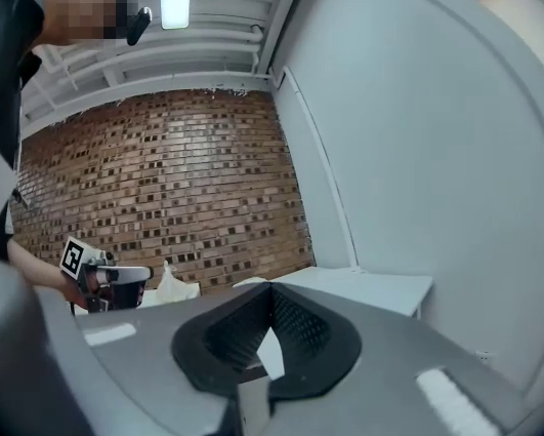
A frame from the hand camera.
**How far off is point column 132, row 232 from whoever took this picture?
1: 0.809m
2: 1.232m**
1

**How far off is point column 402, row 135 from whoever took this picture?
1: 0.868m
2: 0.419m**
2

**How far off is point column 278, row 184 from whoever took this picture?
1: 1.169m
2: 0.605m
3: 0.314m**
1

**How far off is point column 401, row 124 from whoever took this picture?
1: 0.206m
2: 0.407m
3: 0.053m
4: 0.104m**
2

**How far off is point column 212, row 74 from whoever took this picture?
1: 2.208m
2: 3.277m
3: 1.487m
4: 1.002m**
4

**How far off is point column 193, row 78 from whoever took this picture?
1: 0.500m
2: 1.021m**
2

